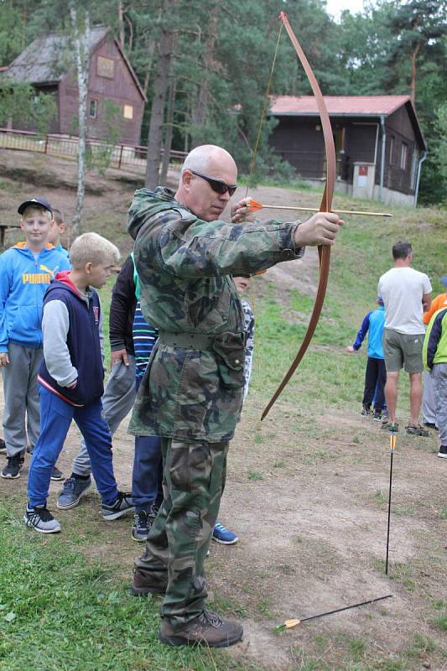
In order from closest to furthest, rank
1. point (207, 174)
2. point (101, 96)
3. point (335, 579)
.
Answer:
point (207, 174), point (335, 579), point (101, 96)

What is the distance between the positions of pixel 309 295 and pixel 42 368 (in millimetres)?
13139

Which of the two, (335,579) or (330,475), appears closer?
(335,579)

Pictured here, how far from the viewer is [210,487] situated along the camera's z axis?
112 inches

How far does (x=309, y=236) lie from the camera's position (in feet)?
7.80

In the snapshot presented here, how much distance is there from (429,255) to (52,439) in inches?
722

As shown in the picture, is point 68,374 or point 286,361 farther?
point 286,361

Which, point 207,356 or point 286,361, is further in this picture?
point 286,361

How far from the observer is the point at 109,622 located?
117 inches

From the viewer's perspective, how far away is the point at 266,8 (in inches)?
730

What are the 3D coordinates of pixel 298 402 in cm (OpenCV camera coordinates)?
(91, 81, 823)

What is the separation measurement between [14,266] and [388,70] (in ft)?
139

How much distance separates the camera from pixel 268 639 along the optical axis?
2.95 metres

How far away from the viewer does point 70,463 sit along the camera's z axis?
5.20 meters

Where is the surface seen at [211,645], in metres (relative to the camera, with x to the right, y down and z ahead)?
(-0.05, 1.30, 2.84)

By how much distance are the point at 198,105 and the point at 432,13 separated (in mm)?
21840

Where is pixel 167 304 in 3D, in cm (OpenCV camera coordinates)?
(-23, -13, 278)

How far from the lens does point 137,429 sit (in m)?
2.99

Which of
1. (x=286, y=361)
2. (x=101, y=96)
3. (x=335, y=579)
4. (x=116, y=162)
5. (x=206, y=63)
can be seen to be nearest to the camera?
(x=335, y=579)

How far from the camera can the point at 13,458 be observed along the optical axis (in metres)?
4.81

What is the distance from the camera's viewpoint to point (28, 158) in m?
22.6

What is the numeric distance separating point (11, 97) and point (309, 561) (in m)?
21.9

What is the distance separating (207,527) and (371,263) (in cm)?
1805
